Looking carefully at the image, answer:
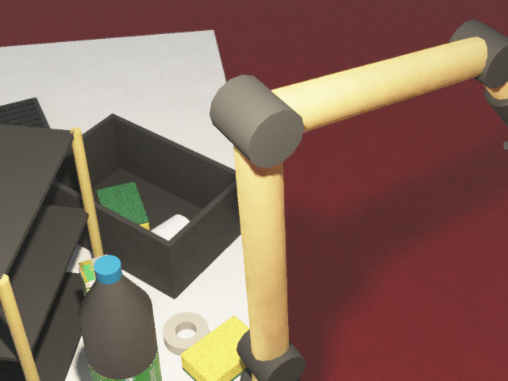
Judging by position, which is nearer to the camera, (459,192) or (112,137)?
(112,137)

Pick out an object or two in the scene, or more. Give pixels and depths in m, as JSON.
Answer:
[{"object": "bottle", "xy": [118, 327], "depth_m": 0.893}]

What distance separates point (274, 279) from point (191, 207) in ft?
1.71

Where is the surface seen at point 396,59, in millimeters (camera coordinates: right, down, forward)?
(163, -149, 896)

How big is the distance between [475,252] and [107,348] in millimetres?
1629

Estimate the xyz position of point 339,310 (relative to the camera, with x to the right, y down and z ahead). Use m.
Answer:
(0.234, 0.329, 2.145)

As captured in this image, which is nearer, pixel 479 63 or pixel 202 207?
pixel 479 63

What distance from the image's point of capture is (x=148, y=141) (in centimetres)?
138.0

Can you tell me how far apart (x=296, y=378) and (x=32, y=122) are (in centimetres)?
81.9

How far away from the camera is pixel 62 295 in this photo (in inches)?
48.80

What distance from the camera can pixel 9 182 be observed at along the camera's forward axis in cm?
99.4

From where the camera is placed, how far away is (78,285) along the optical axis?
4.120 feet

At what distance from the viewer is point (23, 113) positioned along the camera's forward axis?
1587mm

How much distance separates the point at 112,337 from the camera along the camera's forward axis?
89.5 cm

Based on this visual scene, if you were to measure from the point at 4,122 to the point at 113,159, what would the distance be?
272 millimetres

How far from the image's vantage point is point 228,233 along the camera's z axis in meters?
1.31

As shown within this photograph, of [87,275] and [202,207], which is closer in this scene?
[87,275]

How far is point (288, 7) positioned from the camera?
3409 millimetres
